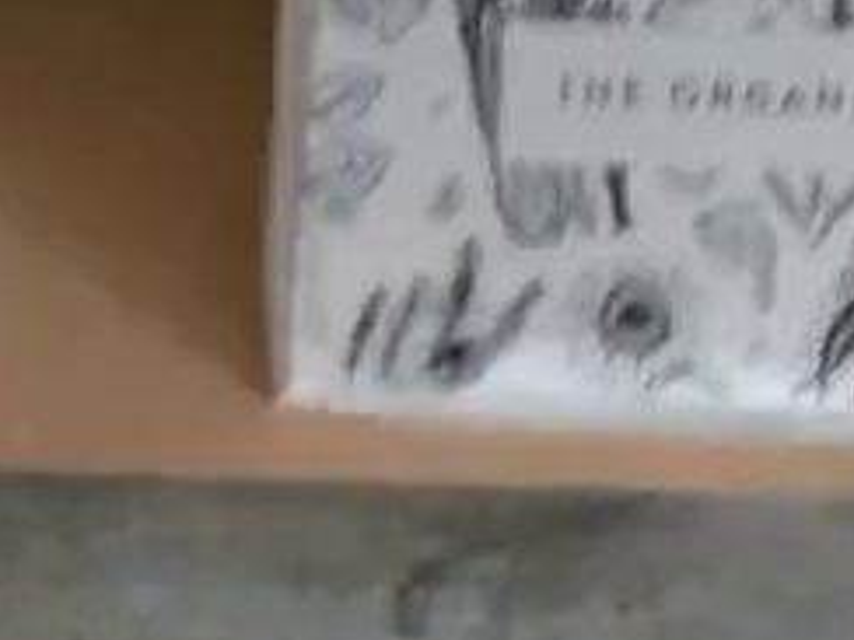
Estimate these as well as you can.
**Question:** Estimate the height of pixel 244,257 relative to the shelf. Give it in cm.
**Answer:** Its height is 0.0 centimetres.

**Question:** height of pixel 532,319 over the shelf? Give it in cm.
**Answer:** Its height is 18.5 centimetres.

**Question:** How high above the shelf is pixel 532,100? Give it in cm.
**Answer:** Its height is 18.7 centimetres.

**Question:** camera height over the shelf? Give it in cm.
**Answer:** The camera is at 40.5 centimetres.

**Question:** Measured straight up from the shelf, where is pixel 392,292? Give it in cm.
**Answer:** Its height is 18.5 centimetres.

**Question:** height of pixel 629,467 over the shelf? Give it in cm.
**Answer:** It's 0.0 centimetres up.

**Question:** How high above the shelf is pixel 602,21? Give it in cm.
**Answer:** Its height is 18.7 centimetres.

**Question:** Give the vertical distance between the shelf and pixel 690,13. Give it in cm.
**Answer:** Its height is 18.7 centimetres.

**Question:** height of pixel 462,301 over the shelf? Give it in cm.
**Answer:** It's 18.5 centimetres up.

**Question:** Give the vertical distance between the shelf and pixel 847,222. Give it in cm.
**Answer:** It's 18.6 centimetres up.

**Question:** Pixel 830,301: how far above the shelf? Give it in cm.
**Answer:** Its height is 18.6 centimetres.

